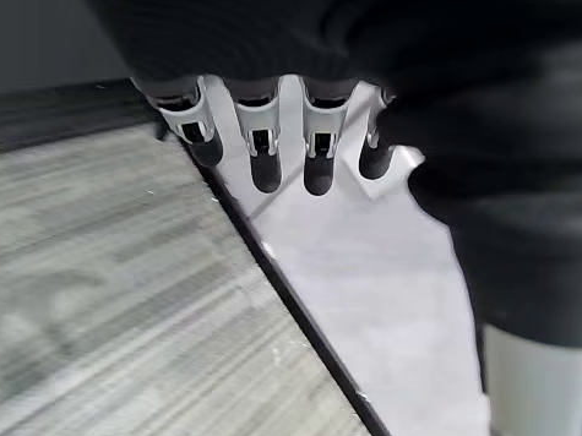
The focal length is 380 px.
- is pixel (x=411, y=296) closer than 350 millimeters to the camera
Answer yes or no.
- No.
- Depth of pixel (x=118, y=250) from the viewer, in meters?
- 0.653 meters from the camera.
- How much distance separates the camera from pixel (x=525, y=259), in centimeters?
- 6.4 centimeters.
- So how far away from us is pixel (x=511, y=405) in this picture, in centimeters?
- Estimated at 7.9 centimeters.
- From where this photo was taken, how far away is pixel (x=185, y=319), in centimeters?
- About 66.4 centimeters.
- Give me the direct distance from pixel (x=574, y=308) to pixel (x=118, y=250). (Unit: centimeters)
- My estimate is 68.1 centimeters.
